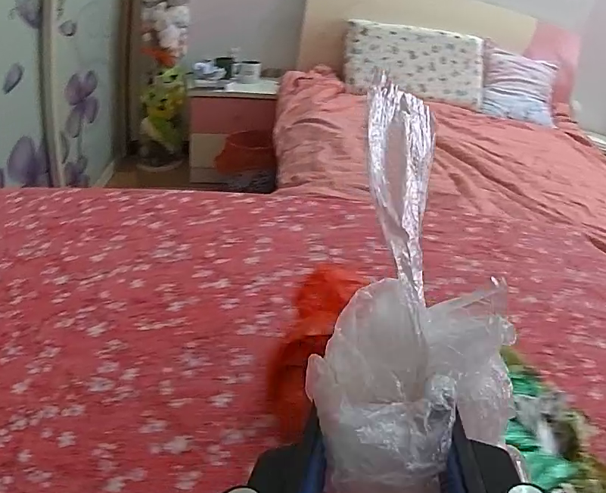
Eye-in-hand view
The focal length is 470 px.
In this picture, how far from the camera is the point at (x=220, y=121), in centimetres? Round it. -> 203 centimetres
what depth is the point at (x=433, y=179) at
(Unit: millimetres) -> 1215 millimetres
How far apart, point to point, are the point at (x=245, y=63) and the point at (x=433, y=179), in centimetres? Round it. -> 133 centimetres
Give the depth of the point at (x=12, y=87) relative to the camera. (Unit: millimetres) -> 1220 millimetres
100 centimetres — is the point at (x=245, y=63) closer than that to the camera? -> nope
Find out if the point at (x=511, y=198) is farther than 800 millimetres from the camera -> yep
